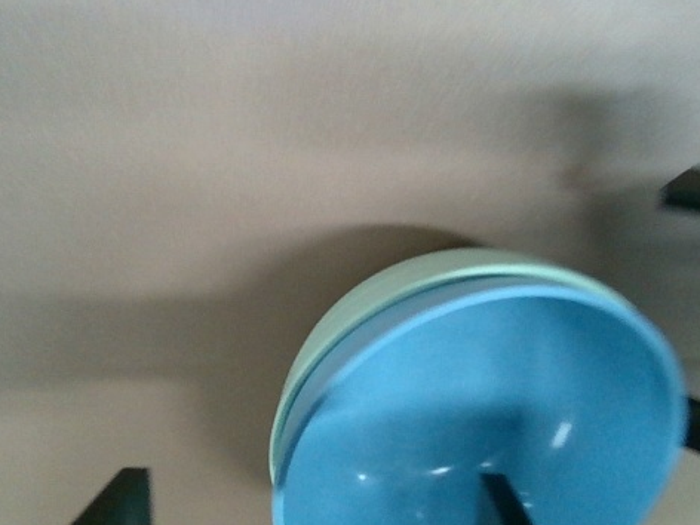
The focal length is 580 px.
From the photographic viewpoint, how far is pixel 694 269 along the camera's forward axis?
23.8cm

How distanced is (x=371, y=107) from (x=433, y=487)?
0.491 feet

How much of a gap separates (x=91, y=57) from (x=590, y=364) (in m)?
0.19

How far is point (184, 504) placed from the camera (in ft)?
0.83

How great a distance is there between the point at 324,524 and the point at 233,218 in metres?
0.11

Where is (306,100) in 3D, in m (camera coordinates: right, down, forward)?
(-0.014, -0.053, 0.190)

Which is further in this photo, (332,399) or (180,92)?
(332,399)

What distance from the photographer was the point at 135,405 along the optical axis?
229 mm

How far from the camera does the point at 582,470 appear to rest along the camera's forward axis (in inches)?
8.31

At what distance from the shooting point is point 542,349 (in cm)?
21.6

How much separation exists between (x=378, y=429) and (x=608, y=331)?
94 mm

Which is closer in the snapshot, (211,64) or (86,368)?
(211,64)

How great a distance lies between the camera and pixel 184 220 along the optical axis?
201 millimetres

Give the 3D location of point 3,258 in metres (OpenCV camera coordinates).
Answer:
(-0.120, -0.001, 0.198)

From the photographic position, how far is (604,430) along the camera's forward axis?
0.672 feet

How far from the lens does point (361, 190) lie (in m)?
0.20

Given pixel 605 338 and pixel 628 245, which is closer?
pixel 605 338

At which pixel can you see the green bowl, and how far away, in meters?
(361, 319), 0.167 meters
